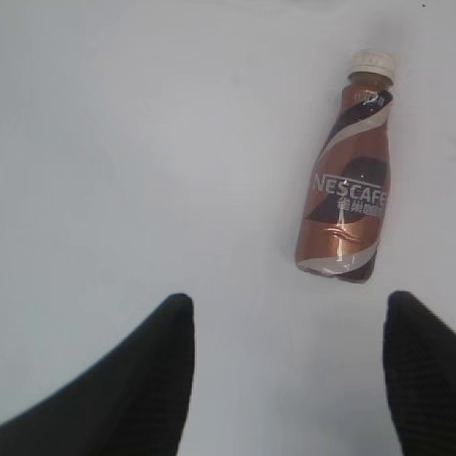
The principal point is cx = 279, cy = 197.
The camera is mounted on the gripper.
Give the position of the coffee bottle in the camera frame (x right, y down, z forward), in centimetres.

(4.4, 0.6, 33.5)

